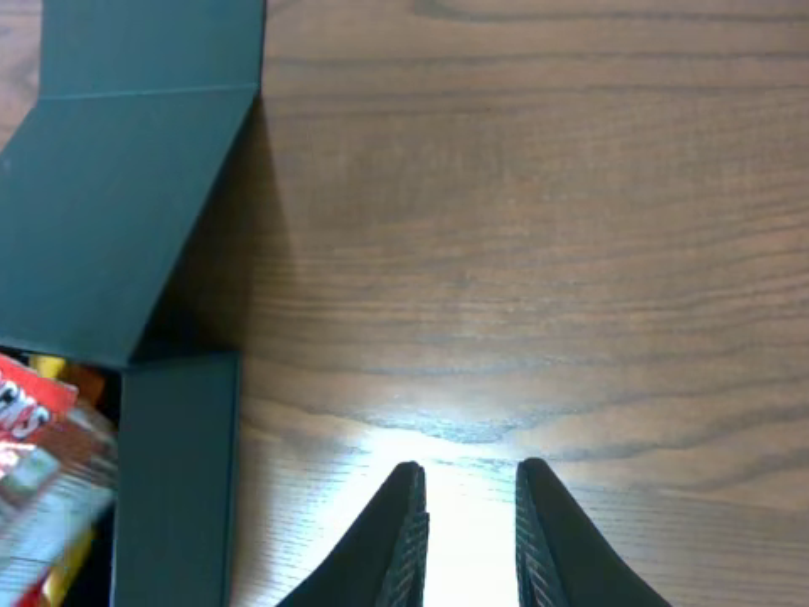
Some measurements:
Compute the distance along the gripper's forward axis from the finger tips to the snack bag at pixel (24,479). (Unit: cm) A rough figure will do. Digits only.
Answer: 14
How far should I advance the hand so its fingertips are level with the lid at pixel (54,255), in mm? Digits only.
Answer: 225
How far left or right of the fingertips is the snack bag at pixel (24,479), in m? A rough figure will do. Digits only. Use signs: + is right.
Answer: -0.23
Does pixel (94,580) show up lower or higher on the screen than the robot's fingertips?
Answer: lower
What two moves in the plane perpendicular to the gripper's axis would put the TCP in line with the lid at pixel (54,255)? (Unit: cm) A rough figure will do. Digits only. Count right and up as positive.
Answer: (-24, -4)
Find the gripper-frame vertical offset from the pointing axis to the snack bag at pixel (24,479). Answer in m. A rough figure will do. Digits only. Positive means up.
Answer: -0.13
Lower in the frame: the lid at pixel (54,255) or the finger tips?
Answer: the finger tips
